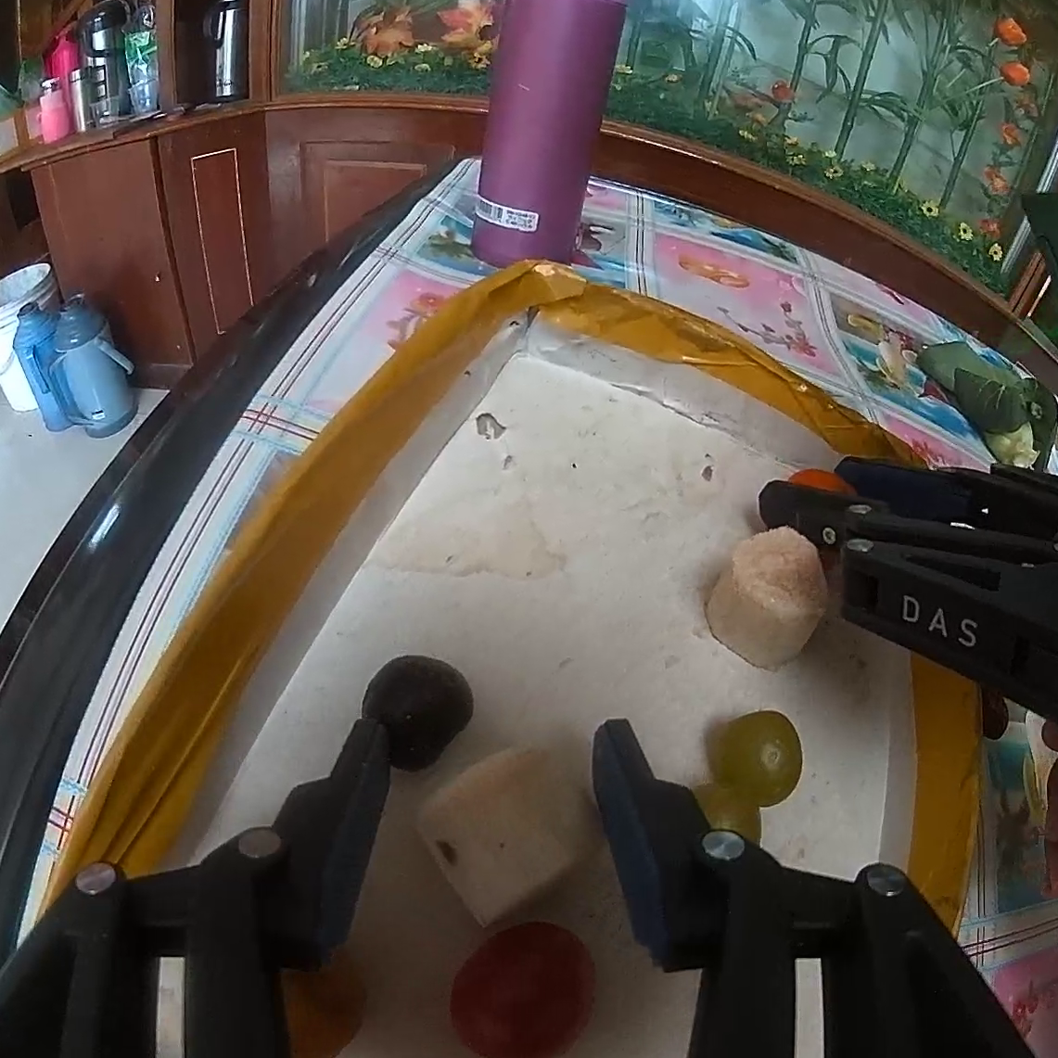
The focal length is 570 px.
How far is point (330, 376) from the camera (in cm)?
20.8
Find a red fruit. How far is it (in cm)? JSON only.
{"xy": [526, 988], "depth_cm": 8.9}
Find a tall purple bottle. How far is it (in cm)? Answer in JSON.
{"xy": [544, 108], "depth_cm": 21.3}
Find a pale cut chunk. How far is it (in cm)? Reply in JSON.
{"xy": [507, 835], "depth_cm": 9.9}
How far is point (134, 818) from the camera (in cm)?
8.9
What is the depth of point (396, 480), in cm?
16.5
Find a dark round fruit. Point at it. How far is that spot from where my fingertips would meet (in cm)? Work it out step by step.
Where the fingertips would meet: at (486, 736), depth ≈ 13.1 cm
Dark round fruit: at (419, 710), depth ≈ 12.6 cm
Forward = object depth - fingertip depth = 12.6 - 13.1 = -0.5 cm
Right of the fingertips ≈ -1.5 cm
Down from the fingertips ≈ -0.7 cm
Total distance = sqrt(forward^2 + right^2 + down^2) = sqrt((-0.5)^2 + (-1.5)^2 + (-0.7)^2) = 1.7 cm
